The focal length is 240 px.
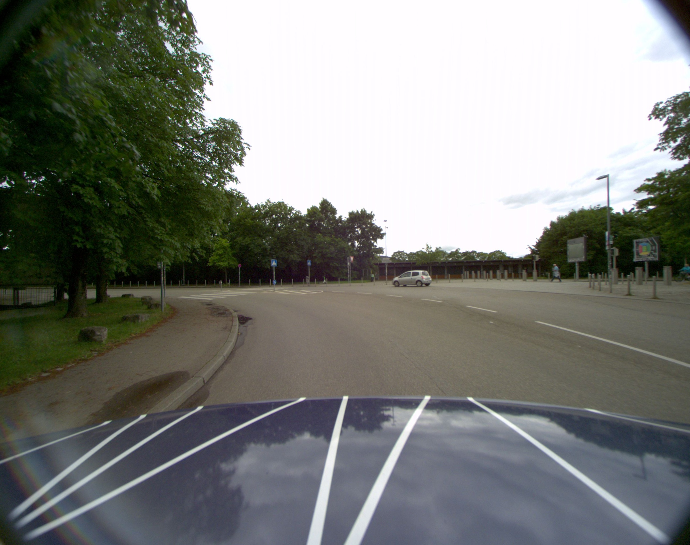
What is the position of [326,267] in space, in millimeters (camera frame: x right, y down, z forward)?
(-3168, -1153, 38615)

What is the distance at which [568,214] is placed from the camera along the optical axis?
37.1 metres

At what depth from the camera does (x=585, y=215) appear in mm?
36469

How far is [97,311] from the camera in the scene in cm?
1219

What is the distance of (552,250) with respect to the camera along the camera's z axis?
126 ft

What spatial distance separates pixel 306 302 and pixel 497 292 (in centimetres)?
1156

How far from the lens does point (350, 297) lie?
618 inches

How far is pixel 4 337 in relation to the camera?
6.08 m

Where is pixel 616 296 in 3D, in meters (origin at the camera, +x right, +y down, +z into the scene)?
(12.71, 0.98, 11.40)

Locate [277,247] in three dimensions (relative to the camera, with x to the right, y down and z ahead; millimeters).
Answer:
(-9809, -3879, 34325)

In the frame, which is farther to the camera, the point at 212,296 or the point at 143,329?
the point at 212,296

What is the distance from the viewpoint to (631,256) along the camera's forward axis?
33.4 meters

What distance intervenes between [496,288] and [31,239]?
2139 cm

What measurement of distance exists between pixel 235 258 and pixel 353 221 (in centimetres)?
2042

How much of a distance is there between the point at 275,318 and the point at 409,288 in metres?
12.7

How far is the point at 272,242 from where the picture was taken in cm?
3373

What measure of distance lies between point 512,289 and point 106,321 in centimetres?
2026

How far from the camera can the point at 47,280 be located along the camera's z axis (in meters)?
9.67

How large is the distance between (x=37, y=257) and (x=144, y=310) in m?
6.29

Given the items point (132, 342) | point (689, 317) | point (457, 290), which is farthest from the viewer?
point (457, 290)

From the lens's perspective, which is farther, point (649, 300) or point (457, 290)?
point (457, 290)

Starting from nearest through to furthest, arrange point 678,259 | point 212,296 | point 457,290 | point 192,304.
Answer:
point 192,304, point 457,290, point 212,296, point 678,259

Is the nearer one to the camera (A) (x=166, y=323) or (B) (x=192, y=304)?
(A) (x=166, y=323)
